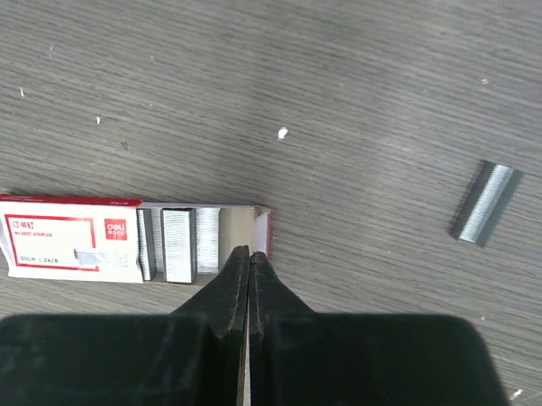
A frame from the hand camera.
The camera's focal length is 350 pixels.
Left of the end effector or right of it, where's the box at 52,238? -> left
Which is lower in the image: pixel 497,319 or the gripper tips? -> pixel 497,319
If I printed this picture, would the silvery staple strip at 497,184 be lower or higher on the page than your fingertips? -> higher
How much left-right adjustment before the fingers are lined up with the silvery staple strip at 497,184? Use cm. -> right 10.6
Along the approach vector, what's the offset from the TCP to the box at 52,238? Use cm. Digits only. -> 1.3
